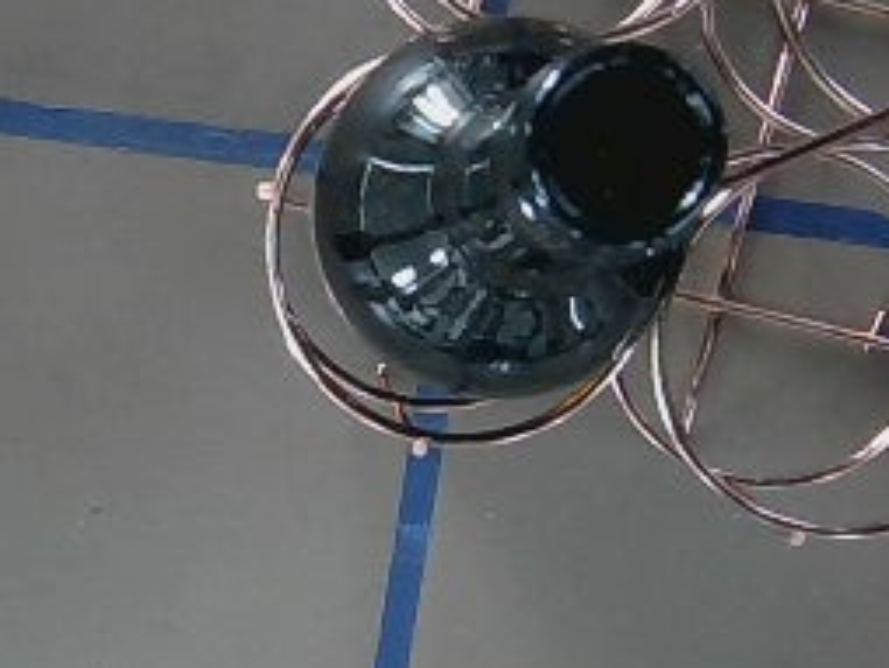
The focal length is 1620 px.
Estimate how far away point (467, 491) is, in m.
0.470
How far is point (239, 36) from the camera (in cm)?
45.2
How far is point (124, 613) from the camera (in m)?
0.478
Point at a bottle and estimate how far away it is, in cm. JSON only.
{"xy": [519, 173], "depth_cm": 20.8}
